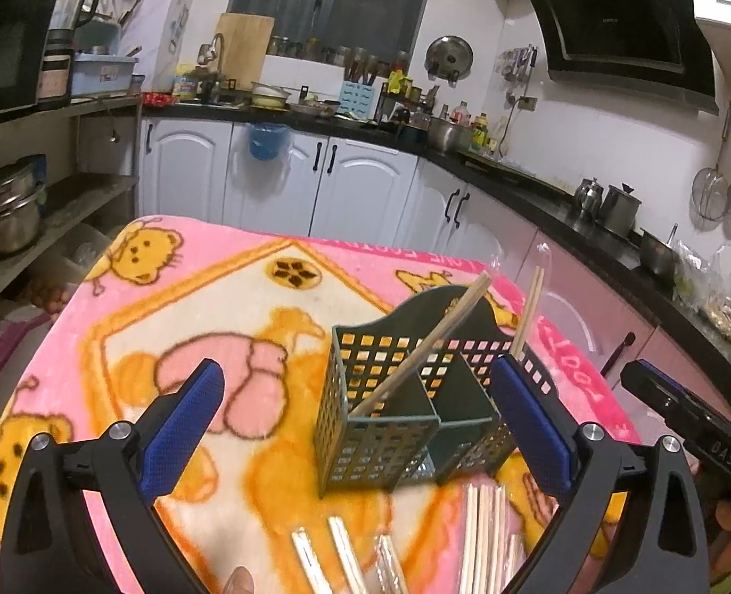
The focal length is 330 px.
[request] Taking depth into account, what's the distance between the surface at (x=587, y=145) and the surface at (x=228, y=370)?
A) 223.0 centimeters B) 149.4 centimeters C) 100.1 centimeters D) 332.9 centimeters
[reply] B)
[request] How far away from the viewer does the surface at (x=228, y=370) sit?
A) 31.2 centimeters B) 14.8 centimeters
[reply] A)
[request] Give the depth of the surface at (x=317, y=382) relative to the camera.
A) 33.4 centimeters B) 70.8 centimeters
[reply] A)
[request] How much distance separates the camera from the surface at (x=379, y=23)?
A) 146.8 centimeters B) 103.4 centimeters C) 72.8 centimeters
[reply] A)
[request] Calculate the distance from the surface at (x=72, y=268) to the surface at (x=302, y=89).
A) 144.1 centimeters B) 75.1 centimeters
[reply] A)
